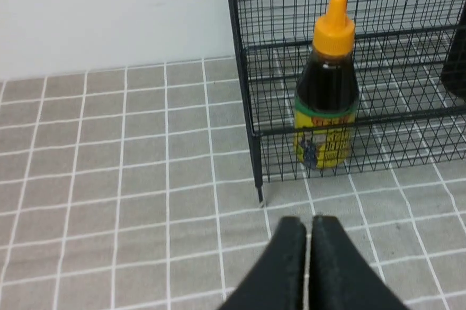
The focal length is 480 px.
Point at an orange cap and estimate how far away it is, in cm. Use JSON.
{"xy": [335, 28], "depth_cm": 35.4}
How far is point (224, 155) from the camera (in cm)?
52.2
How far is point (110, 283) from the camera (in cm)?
42.4
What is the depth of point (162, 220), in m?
0.467
